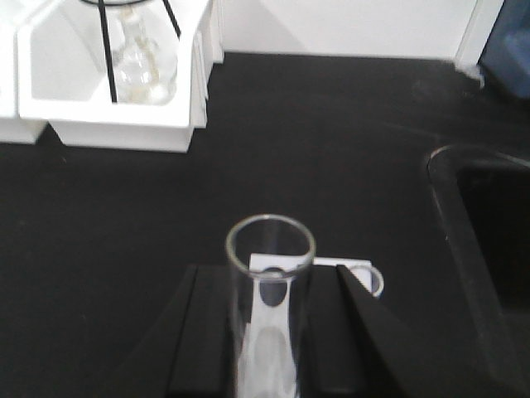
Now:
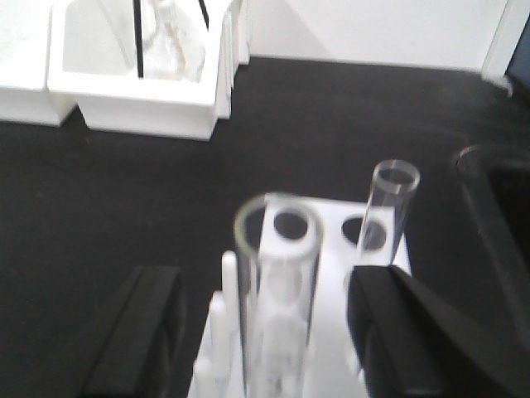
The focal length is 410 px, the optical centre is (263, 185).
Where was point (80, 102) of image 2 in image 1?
[53, 123]
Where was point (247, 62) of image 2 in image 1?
[221, 61]
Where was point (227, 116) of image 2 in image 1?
[203, 126]
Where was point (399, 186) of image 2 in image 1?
moved
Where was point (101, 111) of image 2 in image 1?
[76, 131]
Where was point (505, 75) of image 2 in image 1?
[478, 64]
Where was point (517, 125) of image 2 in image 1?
[488, 120]
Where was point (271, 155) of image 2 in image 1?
[248, 167]
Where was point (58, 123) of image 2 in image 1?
[33, 141]
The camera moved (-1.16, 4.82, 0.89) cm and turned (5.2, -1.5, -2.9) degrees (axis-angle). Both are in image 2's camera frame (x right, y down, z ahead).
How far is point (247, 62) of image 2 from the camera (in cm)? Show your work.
In image 1: (221, 61)
Lens distortion: small
With the camera's turn undone = (221, 61) rotated by (-5.2, 1.5, 2.9) degrees = (238, 99)
Shift in y = 99 - 62 = 37 px
Pixels from centre = 99 - 185 = -86 px
Depth = (focal length · move down - pixels from centre · move ahead) / shift = (410 · 4.82 - (-86) · 0.89) / 37 = (1976.2 - (-76.54)) / 37 = 2052.74 / 37 = 55.5 cm
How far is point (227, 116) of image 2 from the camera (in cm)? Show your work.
In image 1: (203, 126)
Lens distortion: small
With the camera's turn undone = (203, 126) rotated by (-5.2, 1.5, 2.9) degrees = (217, 161)
Shift in y = 161 - 116 = 45 px
Pixels from centre = 161 - 185 = -24 px
Depth = (focal length · move down - pixels from centre · move ahead) / shift = (410 · 4.82 - (-24) · 0.89) / 45 = (1976.2 - (-21.36)) / 45 = 1997.56 / 45 = 44.4 cm
